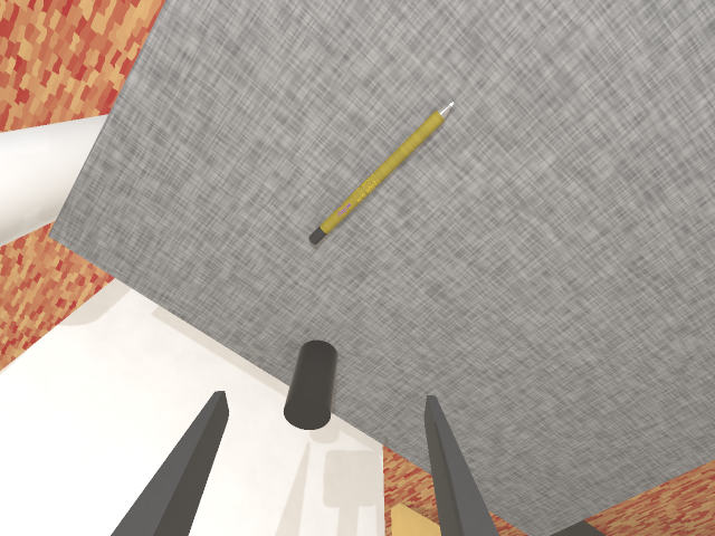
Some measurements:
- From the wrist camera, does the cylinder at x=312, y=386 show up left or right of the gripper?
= left
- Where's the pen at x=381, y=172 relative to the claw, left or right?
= right
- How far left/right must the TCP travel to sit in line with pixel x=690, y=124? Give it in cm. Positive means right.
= 22.9
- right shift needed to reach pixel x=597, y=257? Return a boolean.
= True
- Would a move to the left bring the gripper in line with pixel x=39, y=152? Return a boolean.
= True
